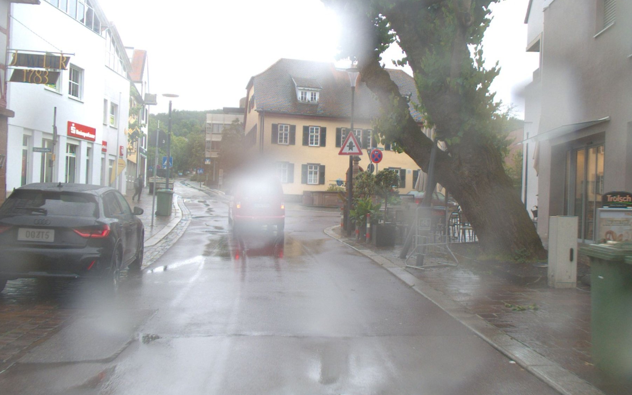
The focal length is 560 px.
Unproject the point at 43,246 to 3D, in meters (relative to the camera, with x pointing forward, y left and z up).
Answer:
(7.20, 3.46, -0.60)

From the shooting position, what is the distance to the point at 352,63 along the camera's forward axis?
534 inches

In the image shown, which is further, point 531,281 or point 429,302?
point 531,281

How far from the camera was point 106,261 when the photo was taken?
747 centimetres

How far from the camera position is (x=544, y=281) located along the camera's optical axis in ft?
29.9

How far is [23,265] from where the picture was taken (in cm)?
709

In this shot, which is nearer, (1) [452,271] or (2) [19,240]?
(2) [19,240]

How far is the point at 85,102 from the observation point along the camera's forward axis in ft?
95.7

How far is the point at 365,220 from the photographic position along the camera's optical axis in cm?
1628

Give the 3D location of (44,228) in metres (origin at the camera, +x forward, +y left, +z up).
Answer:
(7.24, 3.48, -0.38)

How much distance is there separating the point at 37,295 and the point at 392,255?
7362mm

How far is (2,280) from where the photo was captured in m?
7.14

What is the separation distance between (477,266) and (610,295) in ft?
20.3

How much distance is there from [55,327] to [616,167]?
12.0 meters

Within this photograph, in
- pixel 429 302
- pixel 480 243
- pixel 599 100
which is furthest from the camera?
pixel 599 100

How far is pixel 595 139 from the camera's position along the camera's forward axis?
50.1 ft

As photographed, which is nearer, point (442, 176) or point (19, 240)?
point (19, 240)

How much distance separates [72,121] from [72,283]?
905 inches

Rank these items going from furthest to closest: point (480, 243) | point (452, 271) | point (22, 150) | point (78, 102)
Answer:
point (78, 102)
point (22, 150)
point (480, 243)
point (452, 271)

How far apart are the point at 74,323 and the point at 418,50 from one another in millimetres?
7285

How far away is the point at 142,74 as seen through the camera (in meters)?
68.7

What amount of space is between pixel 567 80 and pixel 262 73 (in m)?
36.8

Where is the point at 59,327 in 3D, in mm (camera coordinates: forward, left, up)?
(7055, 3187, -1537)
